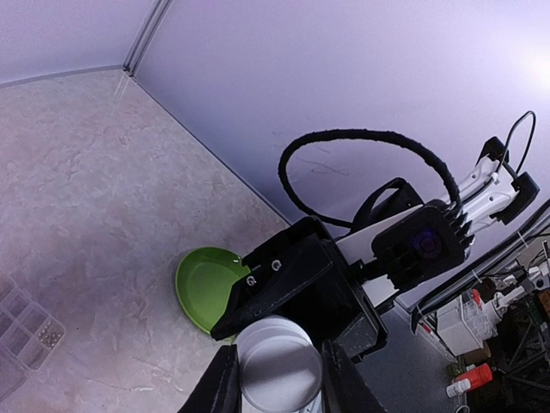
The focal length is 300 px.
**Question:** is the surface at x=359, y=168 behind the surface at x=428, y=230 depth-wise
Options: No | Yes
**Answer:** Yes

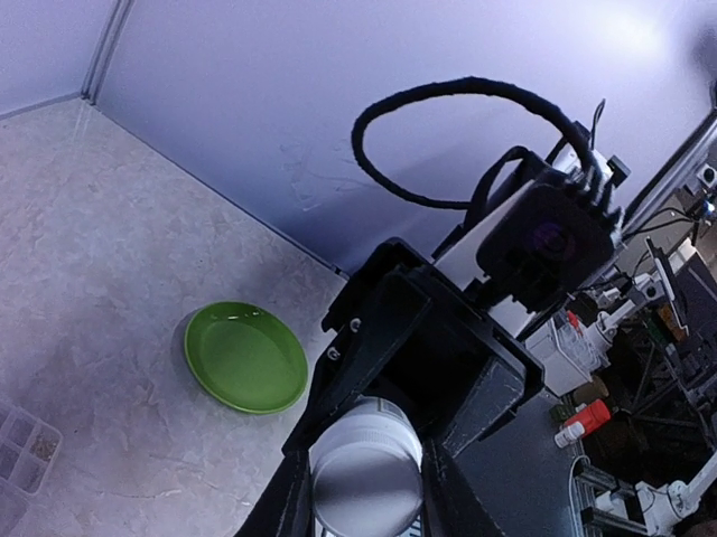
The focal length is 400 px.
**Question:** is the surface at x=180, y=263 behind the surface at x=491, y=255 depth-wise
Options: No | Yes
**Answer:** Yes

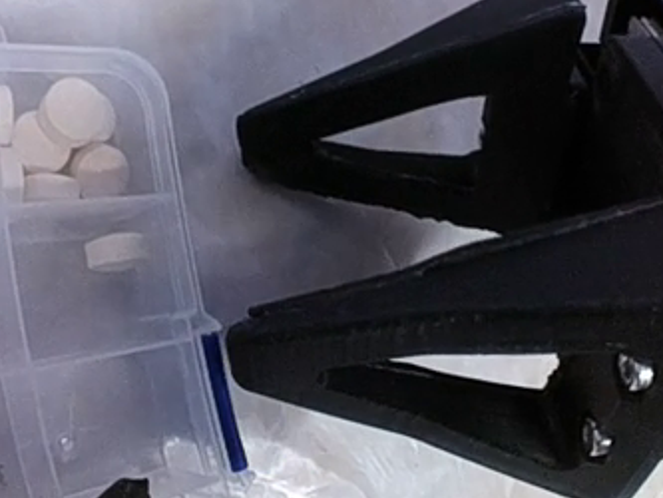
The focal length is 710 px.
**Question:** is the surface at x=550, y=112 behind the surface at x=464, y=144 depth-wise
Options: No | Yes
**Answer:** No

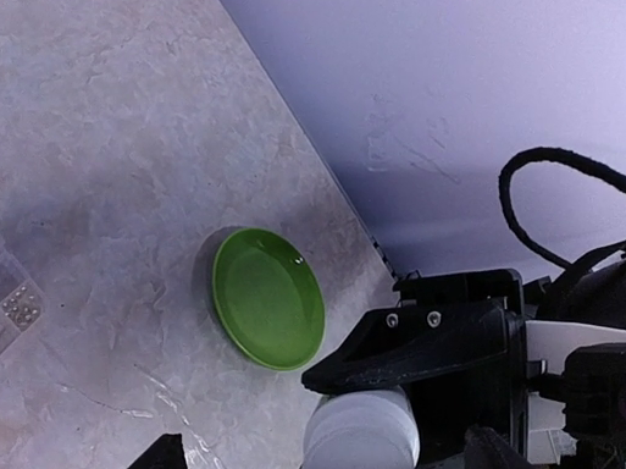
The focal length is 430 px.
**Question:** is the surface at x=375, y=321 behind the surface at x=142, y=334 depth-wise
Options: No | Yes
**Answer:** No

